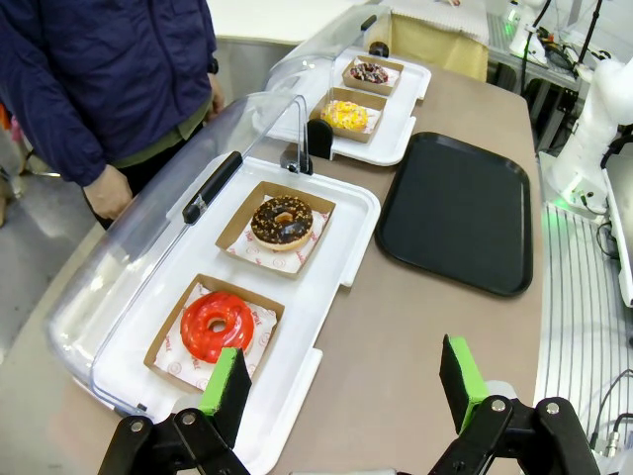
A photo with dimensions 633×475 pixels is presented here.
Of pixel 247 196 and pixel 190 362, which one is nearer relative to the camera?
pixel 190 362

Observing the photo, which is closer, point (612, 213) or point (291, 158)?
point (291, 158)

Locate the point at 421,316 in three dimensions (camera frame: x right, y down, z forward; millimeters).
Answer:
(144, 100, 469)

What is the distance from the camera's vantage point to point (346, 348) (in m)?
0.44

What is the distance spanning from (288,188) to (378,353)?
0.944 feet

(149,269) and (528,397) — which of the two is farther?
(528,397)

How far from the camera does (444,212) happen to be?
0.58m

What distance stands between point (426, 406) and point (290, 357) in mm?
180

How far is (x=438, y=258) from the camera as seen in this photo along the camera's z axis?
52.7cm

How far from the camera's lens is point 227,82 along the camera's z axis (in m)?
1.27

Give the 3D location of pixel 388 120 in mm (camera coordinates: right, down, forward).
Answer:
(155, -264, 732)

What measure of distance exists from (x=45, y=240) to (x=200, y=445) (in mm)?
2049

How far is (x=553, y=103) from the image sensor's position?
5.195ft

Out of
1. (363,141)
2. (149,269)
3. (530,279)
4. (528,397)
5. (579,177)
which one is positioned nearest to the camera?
(149,269)

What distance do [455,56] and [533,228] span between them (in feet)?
2.77

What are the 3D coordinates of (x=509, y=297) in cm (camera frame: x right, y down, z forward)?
(29.4, 8.3, 48.7)

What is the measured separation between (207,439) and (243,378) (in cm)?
4.2

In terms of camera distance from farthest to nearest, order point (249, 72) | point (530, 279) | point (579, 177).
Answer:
point (249, 72)
point (579, 177)
point (530, 279)

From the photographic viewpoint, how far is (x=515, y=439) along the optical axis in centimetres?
8.4

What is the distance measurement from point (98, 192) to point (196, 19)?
0.40 m

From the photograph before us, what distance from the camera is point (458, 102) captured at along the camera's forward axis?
815mm

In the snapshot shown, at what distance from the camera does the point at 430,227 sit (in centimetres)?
56.3

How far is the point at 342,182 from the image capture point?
58.4cm
